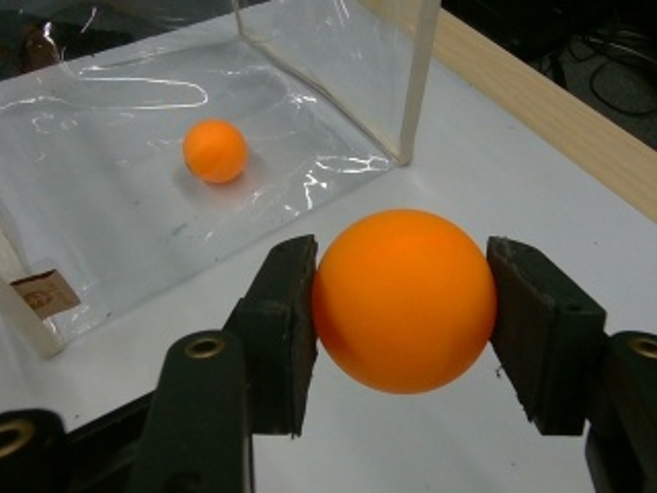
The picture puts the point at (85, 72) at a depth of 14.3 inches.
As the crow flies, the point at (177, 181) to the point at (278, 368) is 10.5 inches.
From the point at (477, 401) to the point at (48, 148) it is 12.7 inches.
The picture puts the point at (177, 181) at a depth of 12.1 inches.
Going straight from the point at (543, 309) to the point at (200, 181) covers 10.8 inches.
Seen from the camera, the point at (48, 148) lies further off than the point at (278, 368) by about 10.2 inches.
